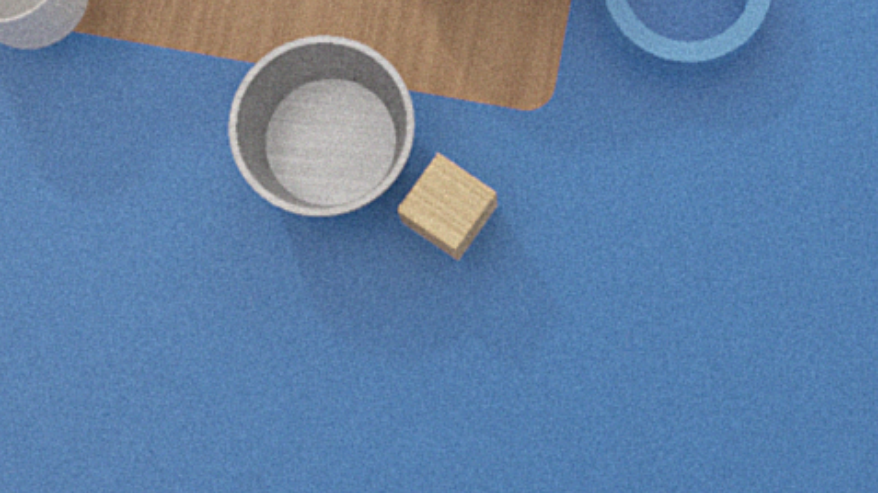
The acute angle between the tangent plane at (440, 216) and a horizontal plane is 0 degrees.
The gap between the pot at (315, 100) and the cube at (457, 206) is 11 mm.
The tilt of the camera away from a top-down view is 10 degrees.
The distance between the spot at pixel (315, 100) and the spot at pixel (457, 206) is 116 mm.
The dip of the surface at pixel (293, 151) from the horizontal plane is 0 degrees.
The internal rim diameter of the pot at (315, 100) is 96 mm.
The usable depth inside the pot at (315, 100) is 42 mm.
